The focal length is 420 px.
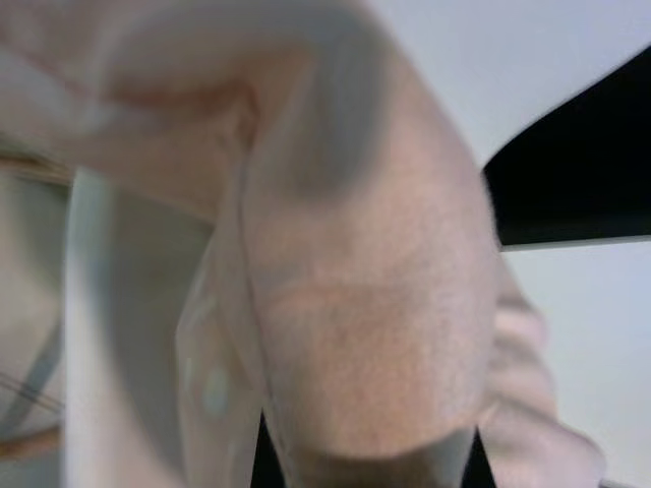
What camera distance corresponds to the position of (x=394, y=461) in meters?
0.066

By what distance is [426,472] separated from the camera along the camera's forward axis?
6.6 cm
